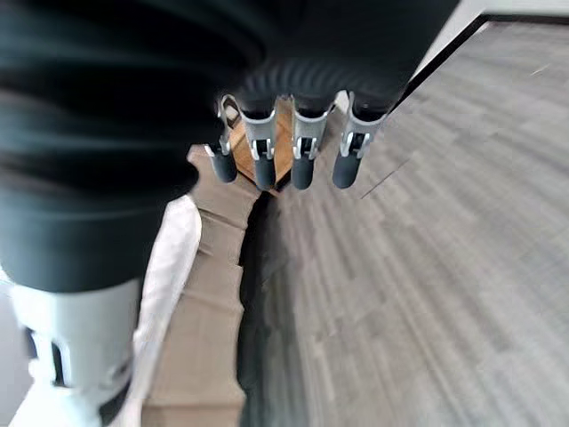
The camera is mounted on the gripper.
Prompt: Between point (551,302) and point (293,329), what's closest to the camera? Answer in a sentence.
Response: The closer one is point (551,302).

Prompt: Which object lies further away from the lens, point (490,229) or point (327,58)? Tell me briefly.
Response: Point (490,229).

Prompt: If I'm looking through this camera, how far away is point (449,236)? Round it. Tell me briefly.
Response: About 74 cm from the camera.

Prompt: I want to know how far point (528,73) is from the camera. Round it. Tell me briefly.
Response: About 86 cm from the camera.

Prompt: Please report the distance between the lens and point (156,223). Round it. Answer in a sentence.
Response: It's roughly 7 cm from the lens.

